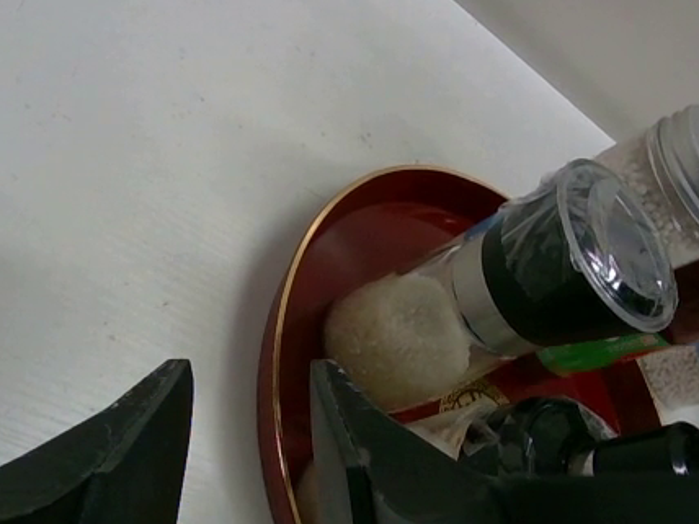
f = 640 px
Out of the spot at pixel (61, 291) and the spot at pixel (337, 229), closest to the camera is the spot at pixel (61, 291).
The actual distance between the spot at pixel (149, 46) and the spot at pixel (283, 7) is close to 0.112 m.
Comparing the spot at pixel (41, 408) with the spot at pixel (350, 340), the object at greater depth is the spot at pixel (350, 340).
Measured from the camera, the spot at pixel (149, 46) is 0.306 m away.
The vector from the spot at pixel (41, 408) to the spot at pixel (350, 340) has a length of 0.130 m.
